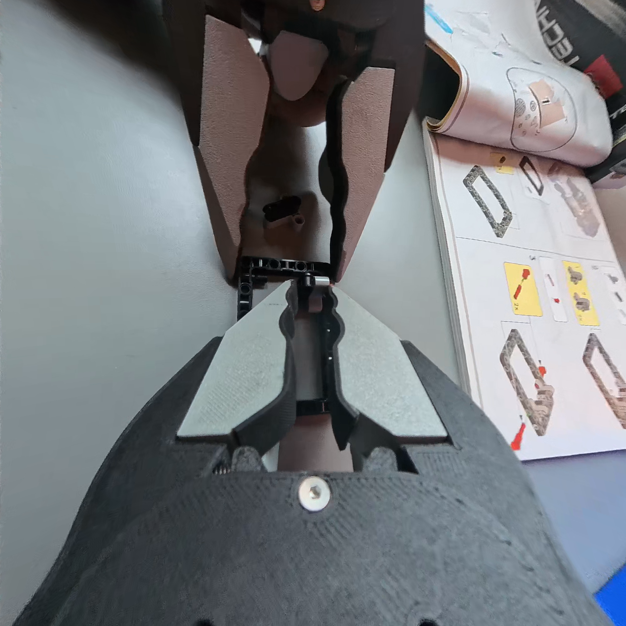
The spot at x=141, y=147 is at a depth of 15.8 cm.
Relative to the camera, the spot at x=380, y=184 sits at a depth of 13.5 cm.
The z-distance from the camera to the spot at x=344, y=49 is 10.7 cm.
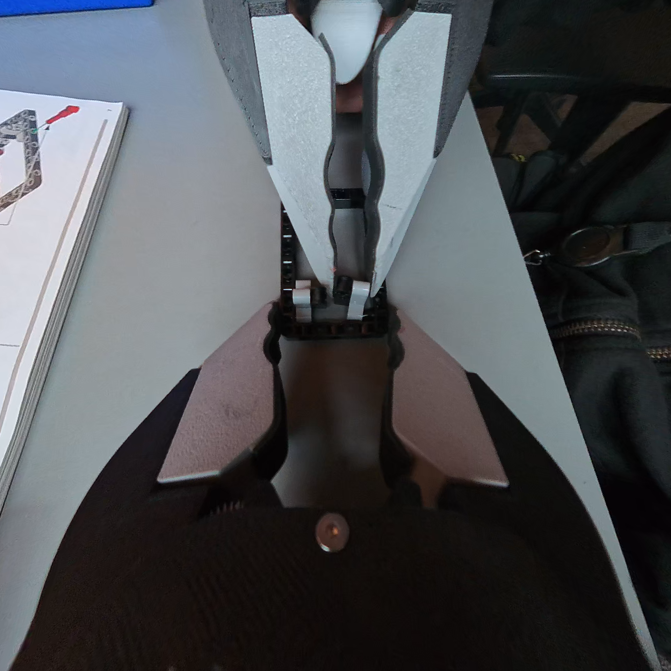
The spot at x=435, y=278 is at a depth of 16.2 cm.
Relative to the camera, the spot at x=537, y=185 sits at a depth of 28.0 cm.
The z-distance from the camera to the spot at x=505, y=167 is 31.0 cm.
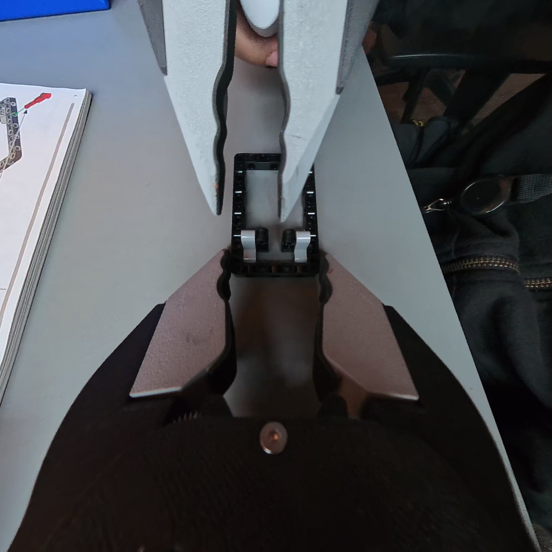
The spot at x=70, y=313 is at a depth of 14.0 cm.
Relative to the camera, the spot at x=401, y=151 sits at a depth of 29.4 cm.
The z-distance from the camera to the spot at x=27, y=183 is 15.4 cm.
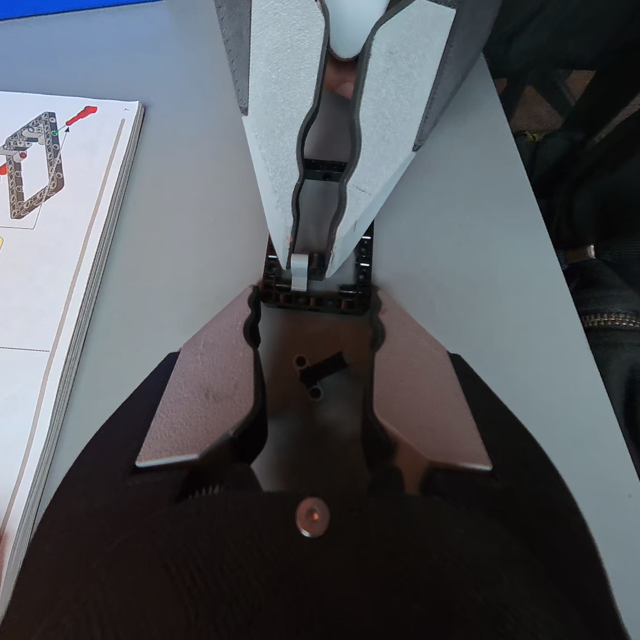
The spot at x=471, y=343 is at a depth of 15.0 cm.
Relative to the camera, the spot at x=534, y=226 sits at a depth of 16.6 cm.
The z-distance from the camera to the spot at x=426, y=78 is 10.0 cm.
